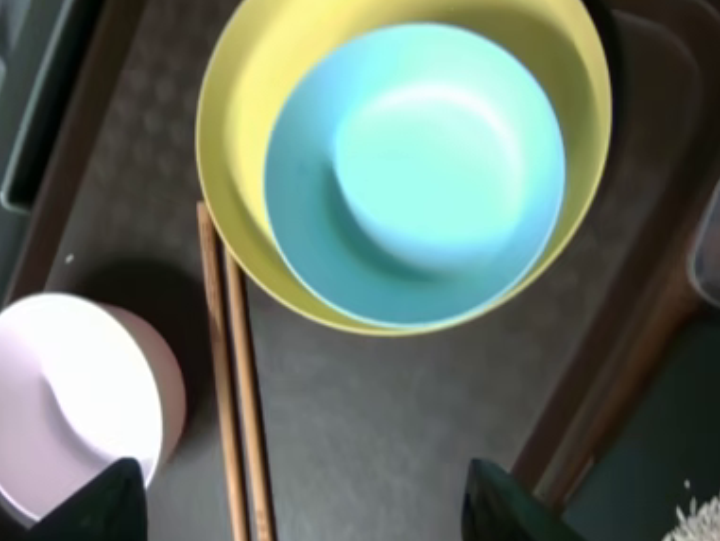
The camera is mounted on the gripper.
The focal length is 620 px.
**gripper to the white bowl near x=72, y=383: go left or go right?**
Left, as far as I can tell.

**gripper to the light blue bowl near x=418, y=173: go left or go right?**
Right, as far as I can tell.

**Moving forward 100 millimetres along where it's aimed, does the hand stay short of the light blue bowl near x=418, y=173?**
yes

**Would the gripper still be short of the white bowl near x=72, y=383 after advancing 120 millimetres in the direction it points?**
yes

